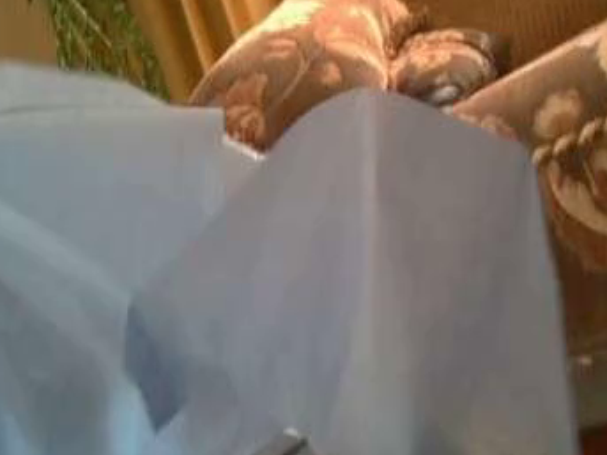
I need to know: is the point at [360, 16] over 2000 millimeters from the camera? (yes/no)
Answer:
No.
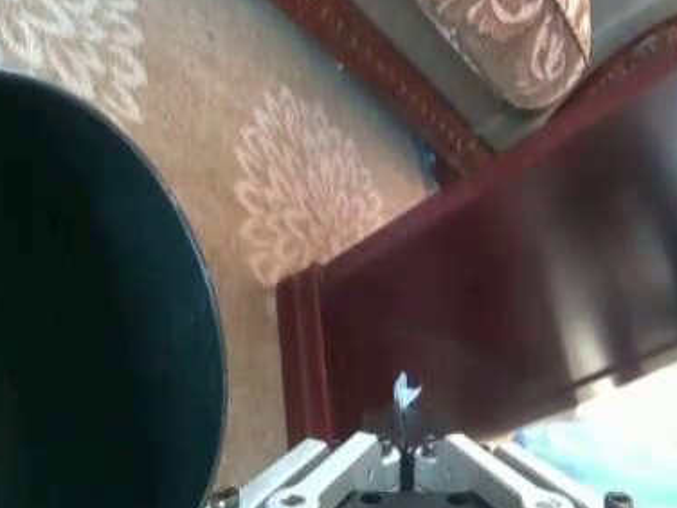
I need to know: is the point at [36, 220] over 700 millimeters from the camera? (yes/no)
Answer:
No.
